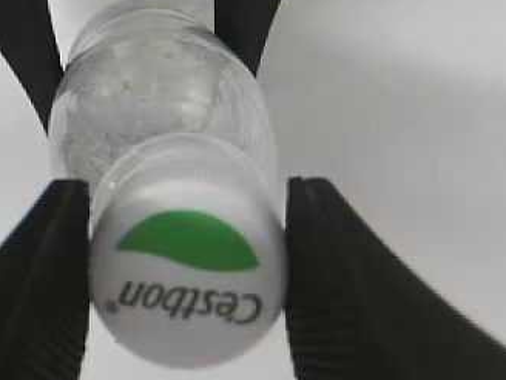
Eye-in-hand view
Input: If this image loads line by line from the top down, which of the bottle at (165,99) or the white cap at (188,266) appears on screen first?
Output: The bottle.
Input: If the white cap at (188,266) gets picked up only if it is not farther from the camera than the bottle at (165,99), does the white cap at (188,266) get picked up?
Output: Yes.
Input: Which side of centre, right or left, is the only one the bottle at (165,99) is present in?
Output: Left.
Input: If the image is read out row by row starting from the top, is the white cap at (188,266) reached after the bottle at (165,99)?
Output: Yes.
